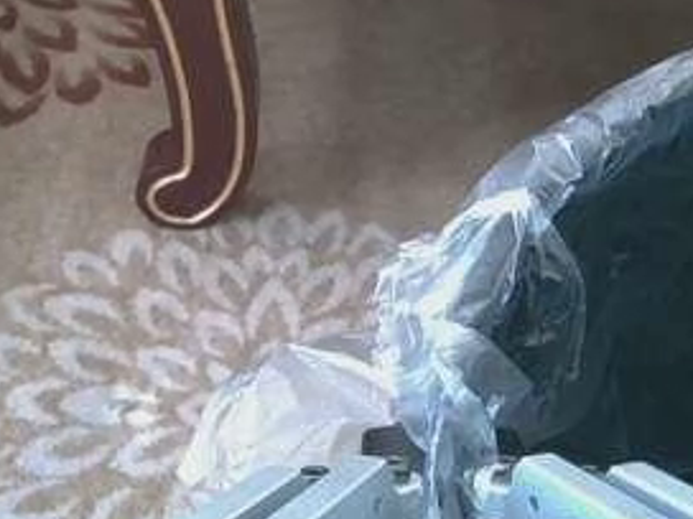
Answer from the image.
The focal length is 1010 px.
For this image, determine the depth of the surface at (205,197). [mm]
I'd estimate 839 mm.
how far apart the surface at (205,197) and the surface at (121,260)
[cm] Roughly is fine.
Somewhere around 9 cm.
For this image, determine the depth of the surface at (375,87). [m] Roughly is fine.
1.04 m, roughly.
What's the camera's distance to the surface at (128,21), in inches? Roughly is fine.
Maybe 42 in.
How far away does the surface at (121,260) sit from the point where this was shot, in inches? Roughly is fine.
About 33 in.
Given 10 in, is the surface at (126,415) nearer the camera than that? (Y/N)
N
